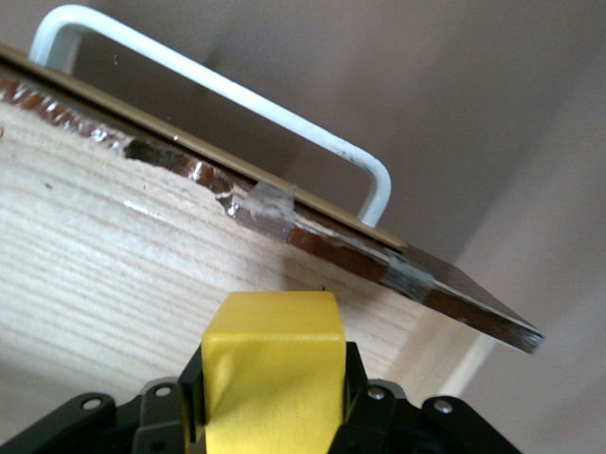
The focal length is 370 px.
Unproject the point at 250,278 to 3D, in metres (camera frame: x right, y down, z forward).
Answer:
(-0.032, 0.029, 0.213)

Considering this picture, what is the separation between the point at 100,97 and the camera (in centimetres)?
15.1

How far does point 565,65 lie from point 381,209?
0.771ft

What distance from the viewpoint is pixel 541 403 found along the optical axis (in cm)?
39.0

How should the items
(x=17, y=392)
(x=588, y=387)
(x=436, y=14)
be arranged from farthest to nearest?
(x=588, y=387), (x=436, y=14), (x=17, y=392)

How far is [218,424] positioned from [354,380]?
0.050m

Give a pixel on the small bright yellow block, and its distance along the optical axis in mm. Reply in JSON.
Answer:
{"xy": [272, 374], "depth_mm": 126}

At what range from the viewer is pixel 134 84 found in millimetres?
286

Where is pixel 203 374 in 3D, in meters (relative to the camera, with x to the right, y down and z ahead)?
(-0.036, 0.052, 0.130)

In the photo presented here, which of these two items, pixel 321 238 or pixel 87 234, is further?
pixel 87 234

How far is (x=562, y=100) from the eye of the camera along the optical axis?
0.292m

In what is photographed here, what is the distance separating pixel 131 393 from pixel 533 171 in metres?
0.351

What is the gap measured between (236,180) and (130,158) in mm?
39

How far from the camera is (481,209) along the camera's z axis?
0.321 m

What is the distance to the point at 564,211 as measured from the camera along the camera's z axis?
1.055 feet

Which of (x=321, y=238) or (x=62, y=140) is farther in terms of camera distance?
(x=62, y=140)

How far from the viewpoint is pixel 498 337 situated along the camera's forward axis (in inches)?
5.80

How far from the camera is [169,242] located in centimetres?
20.4

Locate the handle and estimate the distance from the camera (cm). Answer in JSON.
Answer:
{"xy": [227, 90], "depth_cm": 15.4}
